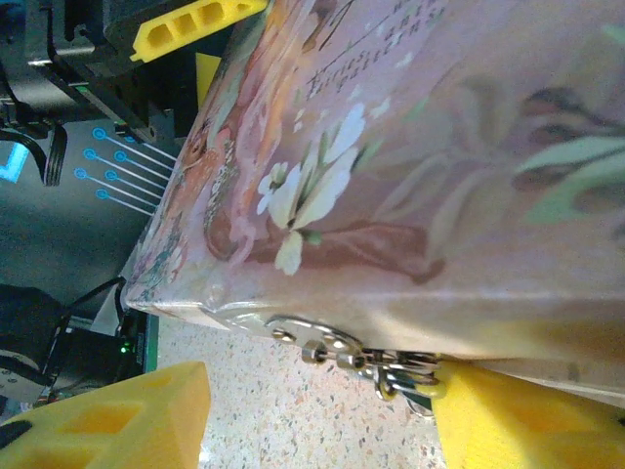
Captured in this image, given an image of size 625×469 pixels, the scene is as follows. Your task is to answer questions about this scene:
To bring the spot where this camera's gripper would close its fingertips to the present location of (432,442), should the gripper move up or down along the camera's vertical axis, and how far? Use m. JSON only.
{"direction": "down", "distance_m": 0.031}

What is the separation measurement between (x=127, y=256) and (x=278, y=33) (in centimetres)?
65.2

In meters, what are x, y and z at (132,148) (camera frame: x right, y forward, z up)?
(-0.287, 0.600, 0.143)

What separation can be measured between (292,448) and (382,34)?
0.168m

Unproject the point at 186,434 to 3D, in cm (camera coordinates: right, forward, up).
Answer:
(-2.7, 8.1, -4.2)

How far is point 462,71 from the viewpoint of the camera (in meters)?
0.052

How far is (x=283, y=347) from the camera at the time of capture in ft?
0.677

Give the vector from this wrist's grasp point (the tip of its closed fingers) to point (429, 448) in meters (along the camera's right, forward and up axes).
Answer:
(0.036, 0.029, -0.033)

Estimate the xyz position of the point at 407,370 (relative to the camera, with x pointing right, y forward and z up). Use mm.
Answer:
(20, 83, -29)

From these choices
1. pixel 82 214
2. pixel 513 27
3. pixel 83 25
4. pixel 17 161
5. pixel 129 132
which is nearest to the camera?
pixel 513 27

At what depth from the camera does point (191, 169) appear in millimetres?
159

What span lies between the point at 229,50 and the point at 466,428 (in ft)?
0.615

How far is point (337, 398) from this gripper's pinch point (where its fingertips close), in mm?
77

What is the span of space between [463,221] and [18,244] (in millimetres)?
758

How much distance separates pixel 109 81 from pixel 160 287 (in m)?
0.105

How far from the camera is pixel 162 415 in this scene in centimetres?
7.0

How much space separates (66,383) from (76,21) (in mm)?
330

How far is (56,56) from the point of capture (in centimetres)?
15.2

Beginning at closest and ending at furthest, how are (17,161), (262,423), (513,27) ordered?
1. (513,27)
2. (262,423)
3. (17,161)

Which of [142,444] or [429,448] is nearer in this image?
[142,444]

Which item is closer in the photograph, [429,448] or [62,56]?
[429,448]

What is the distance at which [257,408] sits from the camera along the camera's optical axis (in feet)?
0.671

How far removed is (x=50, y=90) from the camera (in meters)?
0.184

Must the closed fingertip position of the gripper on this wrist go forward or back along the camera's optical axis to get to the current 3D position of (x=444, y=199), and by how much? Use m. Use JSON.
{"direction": "back", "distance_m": 0.046}

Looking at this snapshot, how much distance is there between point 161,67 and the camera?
0.775ft

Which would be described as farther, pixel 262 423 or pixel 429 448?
pixel 262 423

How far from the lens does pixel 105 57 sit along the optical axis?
0.149 m
